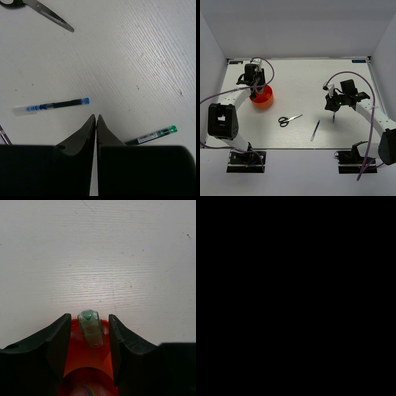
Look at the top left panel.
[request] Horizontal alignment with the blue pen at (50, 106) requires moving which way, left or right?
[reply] left
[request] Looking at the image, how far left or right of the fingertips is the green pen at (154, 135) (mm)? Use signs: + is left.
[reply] -82
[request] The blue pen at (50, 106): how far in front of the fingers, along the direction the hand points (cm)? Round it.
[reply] 8
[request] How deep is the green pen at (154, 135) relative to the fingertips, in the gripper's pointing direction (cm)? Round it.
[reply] 3
